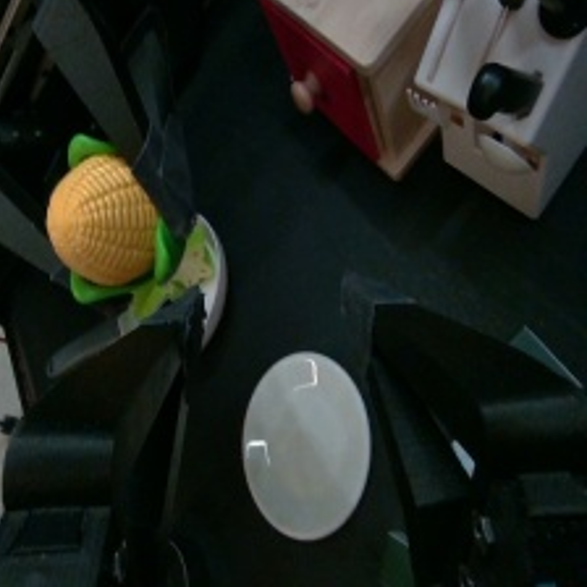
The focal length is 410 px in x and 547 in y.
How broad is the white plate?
Around 10 centimeters across.

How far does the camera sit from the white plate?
About 30 centimeters.

